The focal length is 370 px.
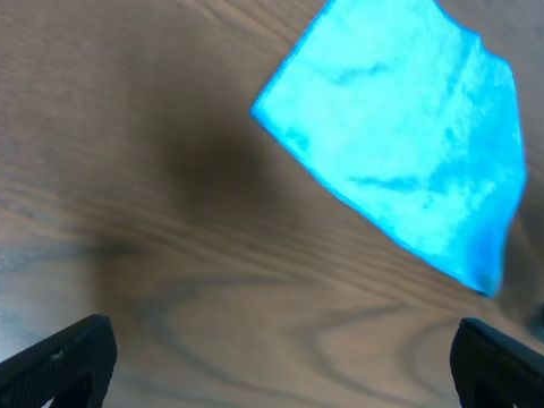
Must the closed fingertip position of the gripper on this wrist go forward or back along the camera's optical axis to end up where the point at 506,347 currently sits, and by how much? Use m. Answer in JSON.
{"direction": "back", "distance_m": 0.022}

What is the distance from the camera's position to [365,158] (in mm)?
320

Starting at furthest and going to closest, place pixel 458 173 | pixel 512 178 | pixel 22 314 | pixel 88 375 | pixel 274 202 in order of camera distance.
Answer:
1. pixel 512 178
2. pixel 458 173
3. pixel 274 202
4. pixel 22 314
5. pixel 88 375

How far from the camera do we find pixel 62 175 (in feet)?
0.692

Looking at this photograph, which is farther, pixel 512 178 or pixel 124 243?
pixel 512 178

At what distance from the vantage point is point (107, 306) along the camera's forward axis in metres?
0.208

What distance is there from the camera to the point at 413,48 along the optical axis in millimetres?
384

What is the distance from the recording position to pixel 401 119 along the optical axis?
13.90 inches

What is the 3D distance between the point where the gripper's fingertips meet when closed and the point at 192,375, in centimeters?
15.2

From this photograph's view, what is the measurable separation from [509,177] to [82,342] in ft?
1.507

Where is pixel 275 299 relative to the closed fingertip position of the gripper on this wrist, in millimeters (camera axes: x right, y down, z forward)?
(2, 33, 161)

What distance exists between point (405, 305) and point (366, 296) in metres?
0.044

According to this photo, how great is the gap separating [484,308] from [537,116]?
298 millimetres

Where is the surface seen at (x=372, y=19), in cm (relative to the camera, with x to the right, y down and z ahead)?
(10.0, -18.4, 36.4)

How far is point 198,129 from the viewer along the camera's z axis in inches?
10.04

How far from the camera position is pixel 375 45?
0.357 metres

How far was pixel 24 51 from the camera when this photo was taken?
214mm

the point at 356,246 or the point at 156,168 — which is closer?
the point at 156,168

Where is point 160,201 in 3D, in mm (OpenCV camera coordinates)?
(-70, -2, 233)

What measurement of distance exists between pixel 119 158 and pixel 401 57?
29.5 centimetres

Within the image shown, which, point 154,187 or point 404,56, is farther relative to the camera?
point 404,56

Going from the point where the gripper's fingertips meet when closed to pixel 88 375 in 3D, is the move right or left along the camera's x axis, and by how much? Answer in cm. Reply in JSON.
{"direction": "left", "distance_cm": 4.3}

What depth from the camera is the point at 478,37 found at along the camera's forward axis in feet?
1.468

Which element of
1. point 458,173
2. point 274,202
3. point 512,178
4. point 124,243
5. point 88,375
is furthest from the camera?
point 512,178

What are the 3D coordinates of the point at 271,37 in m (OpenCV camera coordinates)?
(0.000, -0.136, 0.301)

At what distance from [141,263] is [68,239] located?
41mm

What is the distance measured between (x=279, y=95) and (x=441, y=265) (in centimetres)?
21.2
